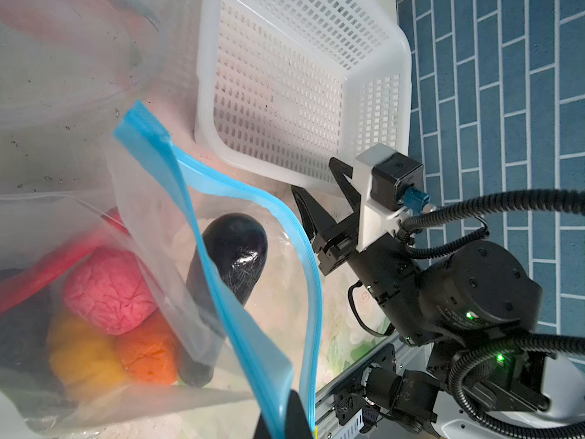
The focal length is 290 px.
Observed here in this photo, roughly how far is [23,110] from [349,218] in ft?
1.00

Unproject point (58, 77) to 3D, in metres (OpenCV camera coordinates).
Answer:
(-0.216, -0.122, 0.265)

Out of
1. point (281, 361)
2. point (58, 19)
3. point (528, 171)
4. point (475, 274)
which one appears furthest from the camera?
point (528, 171)

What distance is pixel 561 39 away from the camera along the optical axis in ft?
1.82

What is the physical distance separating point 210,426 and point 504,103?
757 millimetres

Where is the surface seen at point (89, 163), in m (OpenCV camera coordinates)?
(-0.200, -0.050, 0.278)

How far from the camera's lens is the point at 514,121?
614 millimetres

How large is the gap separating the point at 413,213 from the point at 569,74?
55.9 centimetres

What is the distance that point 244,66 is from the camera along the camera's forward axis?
400mm

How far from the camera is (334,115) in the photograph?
1.725ft

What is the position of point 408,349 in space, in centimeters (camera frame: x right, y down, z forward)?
(27.8, 29.4, 69.5)

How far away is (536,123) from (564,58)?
102 mm

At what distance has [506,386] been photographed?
0.767 feet

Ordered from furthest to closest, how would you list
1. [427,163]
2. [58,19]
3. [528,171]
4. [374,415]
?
[427,163] > [528,171] > [374,415] > [58,19]

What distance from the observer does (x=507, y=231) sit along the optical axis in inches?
25.43

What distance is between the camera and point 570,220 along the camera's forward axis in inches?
22.53

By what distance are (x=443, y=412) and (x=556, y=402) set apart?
239 mm

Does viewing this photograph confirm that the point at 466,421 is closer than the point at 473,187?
Yes

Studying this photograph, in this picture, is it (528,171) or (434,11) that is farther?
(434,11)

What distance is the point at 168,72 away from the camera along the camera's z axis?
332 millimetres

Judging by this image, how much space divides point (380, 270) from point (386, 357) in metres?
0.43

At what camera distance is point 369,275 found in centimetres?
28.2

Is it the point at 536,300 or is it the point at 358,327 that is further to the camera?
the point at 358,327
